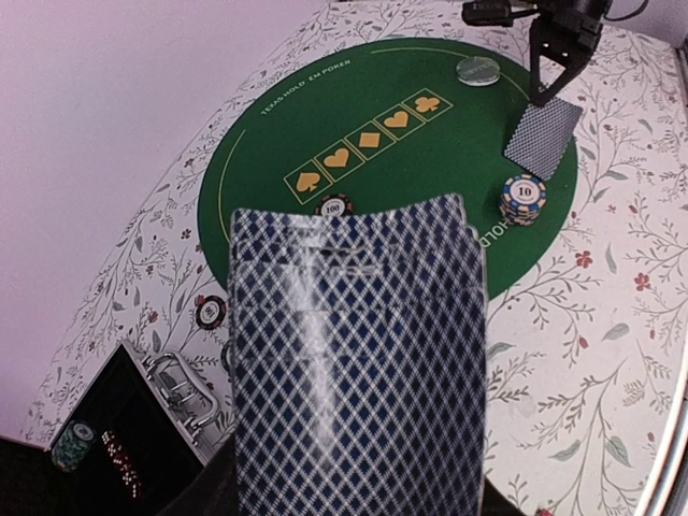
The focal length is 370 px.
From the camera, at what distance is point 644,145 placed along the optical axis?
31.0 cm

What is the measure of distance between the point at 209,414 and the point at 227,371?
0.047m

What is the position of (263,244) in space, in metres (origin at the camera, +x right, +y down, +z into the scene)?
(-0.018, -0.002, 0.085)

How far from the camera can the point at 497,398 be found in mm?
257

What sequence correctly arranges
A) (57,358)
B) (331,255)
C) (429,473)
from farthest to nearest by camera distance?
(57,358), (331,255), (429,473)

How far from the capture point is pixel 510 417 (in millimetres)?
246

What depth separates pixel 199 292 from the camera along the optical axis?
39.9 cm

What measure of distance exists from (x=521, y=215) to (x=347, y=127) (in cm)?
24.9

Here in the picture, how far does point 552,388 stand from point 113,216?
23.33 inches

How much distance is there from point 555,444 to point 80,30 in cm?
68.6

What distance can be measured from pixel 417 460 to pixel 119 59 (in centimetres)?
56.9

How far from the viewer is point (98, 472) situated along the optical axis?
0.303 meters

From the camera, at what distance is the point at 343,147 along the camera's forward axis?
1.423 ft

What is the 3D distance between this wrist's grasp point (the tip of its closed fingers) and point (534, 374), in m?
0.228

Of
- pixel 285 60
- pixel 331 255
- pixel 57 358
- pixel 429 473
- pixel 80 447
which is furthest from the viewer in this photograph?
pixel 285 60

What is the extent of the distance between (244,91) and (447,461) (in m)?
0.644

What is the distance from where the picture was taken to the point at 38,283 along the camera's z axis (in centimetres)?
40.0

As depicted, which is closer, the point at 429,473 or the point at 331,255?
the point at 429,473

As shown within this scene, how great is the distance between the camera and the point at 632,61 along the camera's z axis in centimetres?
37.0

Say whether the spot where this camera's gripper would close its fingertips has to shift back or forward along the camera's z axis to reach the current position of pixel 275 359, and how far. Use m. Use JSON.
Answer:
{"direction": "back", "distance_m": 0.019}

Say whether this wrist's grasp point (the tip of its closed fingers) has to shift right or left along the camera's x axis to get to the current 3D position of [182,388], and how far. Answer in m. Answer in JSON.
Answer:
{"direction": "left", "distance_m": 0.168}

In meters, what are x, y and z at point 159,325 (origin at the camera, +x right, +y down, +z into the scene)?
(-0.217, 0.086, 0.396)

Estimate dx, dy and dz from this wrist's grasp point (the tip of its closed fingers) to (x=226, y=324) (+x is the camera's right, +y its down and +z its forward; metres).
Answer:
(-0.121, 0.022, 0.272)

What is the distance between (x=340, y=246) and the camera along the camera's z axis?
85mm

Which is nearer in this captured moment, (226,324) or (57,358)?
(226,324)

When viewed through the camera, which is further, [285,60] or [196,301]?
[285,60]

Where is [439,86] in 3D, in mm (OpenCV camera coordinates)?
(129, -221, 440)
